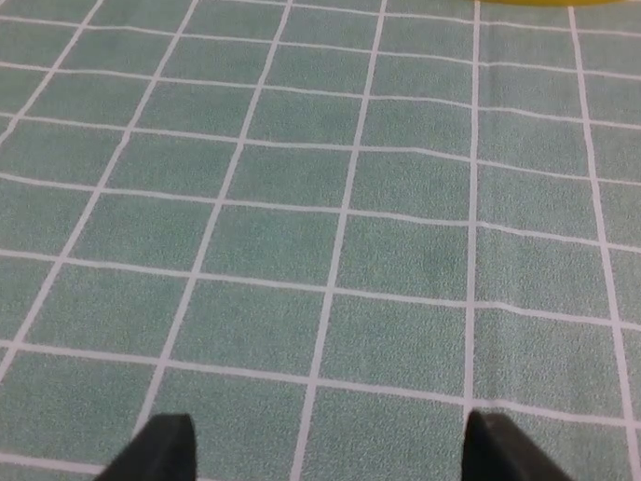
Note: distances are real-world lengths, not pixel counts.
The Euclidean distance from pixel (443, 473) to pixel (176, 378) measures 9cm.
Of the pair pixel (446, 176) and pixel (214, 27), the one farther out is pixel (214, 27).
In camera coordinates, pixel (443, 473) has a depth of 24cm.
